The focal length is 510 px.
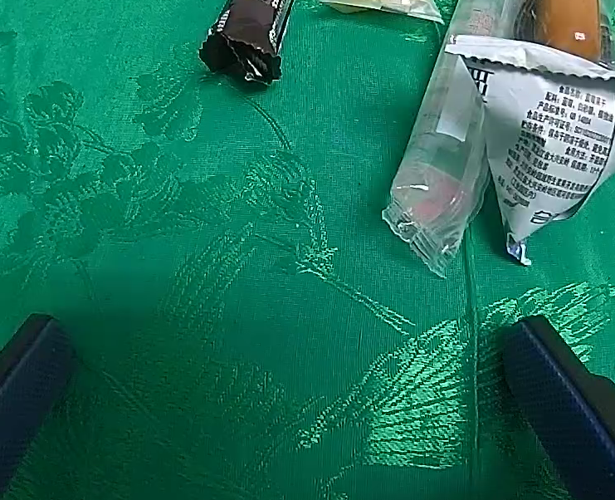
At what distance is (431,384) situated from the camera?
0.369 ft

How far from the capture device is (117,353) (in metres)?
0.112

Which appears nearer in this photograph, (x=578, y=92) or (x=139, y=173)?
(x=578, y=92)

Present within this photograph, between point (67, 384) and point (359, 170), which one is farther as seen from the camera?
point (359, 170)

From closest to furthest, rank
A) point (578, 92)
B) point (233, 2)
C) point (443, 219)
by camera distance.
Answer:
1. point (578, 92)
2. point (443, 219)
3. point (233, 2)

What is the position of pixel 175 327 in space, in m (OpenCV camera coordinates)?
(-0.030, 0.019, 0.116)

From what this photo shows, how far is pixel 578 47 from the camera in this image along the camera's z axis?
0.140m

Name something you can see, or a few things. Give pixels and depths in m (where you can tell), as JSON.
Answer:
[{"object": "clear pack", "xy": [452, 117]}, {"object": "white triangular pack", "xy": [552, 134], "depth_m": 0.102}]

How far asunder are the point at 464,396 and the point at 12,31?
202 millimetres

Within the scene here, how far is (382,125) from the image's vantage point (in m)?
0.148

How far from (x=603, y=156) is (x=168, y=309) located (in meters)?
0.106

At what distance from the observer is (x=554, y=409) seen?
88 millimetres

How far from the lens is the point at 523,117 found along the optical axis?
10.6 cm

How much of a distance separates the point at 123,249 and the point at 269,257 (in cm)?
3.7

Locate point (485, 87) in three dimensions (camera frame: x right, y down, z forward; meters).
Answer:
(0.041, -0.036, 0.108)

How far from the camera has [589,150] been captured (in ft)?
0.326

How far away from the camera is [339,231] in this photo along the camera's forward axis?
130 millimetres

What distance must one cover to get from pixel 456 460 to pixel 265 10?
0.452 ft
